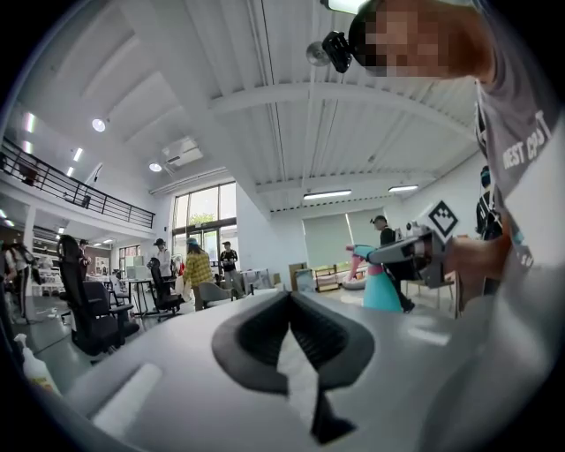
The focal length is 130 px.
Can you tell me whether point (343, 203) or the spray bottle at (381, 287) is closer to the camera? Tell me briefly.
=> Pretty sure it's the spray bottle at (381, 287).
